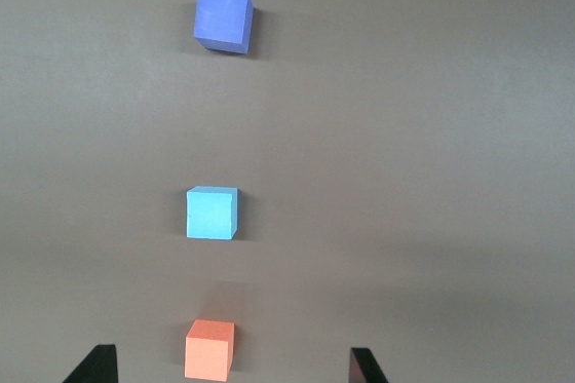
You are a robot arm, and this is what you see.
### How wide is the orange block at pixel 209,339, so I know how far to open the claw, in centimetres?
Roughly 6.5 centimetres.

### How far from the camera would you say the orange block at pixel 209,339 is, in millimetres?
The orange block at pixel 209,339 sits about 555 millimetres away.

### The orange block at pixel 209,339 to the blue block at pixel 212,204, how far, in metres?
Straight line: 0.193 metres.

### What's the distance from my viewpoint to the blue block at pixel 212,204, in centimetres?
51.0 centimetres.

